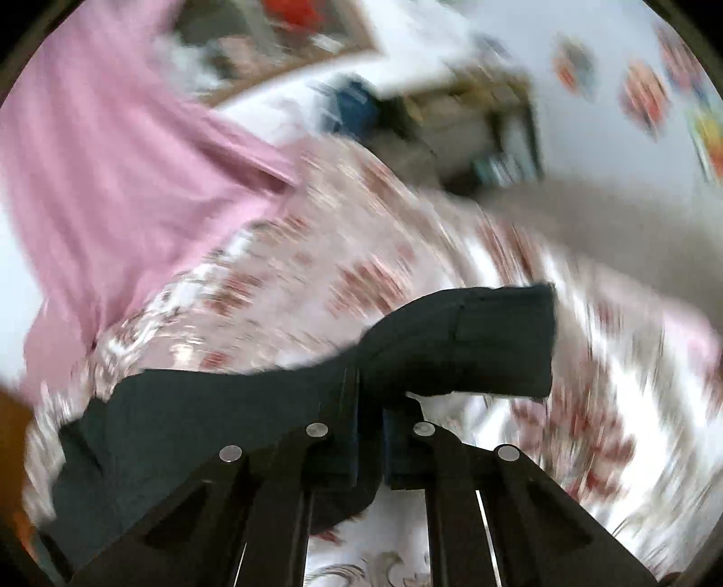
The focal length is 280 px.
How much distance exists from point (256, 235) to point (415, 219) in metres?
0.48

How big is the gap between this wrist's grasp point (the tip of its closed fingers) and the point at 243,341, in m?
0.32

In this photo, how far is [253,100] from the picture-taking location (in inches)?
31.46

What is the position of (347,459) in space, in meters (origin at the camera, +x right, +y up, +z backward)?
(-0.004, -0.043, -0.069)

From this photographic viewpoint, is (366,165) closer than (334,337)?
No

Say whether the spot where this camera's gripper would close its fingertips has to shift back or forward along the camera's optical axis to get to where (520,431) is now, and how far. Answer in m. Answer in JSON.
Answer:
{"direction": "forward", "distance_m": 0.082}

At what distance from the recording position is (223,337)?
0.40m

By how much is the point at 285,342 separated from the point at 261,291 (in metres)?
0.17

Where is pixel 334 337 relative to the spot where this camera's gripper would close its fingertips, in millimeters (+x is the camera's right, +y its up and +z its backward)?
(-41, -9, -250)

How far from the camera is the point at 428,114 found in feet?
2.65

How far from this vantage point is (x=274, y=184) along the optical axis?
849 mm

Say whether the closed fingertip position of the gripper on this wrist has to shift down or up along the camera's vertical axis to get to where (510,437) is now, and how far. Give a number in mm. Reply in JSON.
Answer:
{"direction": "down", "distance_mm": 87}

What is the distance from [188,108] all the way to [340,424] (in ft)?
3.10

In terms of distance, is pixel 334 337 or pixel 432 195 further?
pixel 432 195

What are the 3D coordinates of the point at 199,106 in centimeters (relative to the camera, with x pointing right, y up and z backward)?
(-50.2, 61.0, -58.0)

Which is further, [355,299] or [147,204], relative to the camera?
[147,204]

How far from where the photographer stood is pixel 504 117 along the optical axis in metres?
1.34

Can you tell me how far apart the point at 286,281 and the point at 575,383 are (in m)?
0.51

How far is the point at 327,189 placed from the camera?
763 millimetres

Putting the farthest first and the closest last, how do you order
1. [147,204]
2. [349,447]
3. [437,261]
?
[147,204] > [437,261] > [349,447]

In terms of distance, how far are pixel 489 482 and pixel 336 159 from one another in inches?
33.93

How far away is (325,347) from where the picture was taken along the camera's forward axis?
36.5 centimetres

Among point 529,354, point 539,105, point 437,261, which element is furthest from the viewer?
point 539,105

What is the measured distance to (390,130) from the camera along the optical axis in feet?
2.70

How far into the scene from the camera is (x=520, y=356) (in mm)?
99

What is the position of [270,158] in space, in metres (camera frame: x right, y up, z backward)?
(-0.289, 0.457, -0.749)

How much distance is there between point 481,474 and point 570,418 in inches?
8.55
